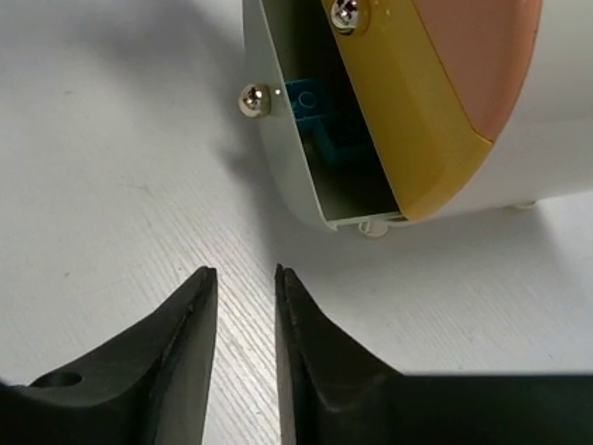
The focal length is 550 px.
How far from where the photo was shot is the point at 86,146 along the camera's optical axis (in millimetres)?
386

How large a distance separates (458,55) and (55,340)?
10.80 inches

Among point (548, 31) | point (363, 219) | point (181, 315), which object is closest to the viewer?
point (181, 315)

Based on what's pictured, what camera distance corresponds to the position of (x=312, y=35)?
0.39 metres

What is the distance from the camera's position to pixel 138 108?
40.8 centimetres

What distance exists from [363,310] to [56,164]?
23.5 cm

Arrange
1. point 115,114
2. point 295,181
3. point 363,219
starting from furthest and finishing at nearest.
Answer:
point 115,114 → point 295,181 → point 363,219

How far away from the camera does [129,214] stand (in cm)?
37.1

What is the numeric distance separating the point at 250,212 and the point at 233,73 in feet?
0.41

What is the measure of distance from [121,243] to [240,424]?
0.14 meters

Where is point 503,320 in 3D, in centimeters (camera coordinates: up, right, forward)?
(-6.9, 14.5, 39.3)

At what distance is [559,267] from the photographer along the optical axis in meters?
0.42

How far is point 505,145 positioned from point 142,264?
234mm

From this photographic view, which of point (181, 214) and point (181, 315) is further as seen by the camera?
point (181, 214)

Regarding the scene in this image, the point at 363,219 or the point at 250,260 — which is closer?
the point at 363,219

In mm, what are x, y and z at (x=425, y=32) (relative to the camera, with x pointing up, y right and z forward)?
(84, 56, 244)

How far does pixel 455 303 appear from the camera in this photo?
15.40 inches

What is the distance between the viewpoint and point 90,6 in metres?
0.44

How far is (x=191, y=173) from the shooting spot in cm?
39.4

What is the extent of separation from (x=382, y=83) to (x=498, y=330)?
0.666 ft

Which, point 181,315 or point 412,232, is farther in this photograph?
point 412,232

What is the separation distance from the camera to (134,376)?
7.6 centimetres

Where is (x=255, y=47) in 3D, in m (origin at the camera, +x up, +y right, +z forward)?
(0.118, -0.028, 0.368)
